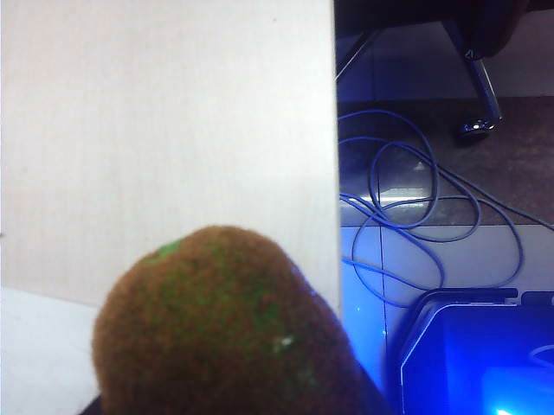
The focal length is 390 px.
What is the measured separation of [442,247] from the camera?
0.86 metres

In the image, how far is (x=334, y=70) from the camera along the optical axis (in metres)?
0.16

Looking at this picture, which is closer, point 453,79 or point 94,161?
point 94,161

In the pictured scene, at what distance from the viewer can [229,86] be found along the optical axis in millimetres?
158

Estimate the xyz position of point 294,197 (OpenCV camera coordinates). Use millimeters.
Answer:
(4, -4, 150)

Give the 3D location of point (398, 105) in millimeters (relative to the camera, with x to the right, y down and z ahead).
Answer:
(264, -240, 913)

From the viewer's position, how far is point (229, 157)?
15.4 cm

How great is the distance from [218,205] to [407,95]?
86.5 centimetres

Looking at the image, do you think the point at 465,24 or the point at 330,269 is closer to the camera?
the point at 330,269

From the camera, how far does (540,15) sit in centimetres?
93.5

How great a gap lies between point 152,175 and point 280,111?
56mm

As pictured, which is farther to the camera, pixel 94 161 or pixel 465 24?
pixel 465 24

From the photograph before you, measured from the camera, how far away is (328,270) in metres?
0.14

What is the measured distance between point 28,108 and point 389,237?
79.4 cm

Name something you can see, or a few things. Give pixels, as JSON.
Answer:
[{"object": "kiwi", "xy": [224, 328]}]

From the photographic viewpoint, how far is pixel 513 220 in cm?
86.6

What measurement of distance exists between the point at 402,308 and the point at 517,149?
44.3 cm

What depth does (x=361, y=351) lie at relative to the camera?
2.779 feet
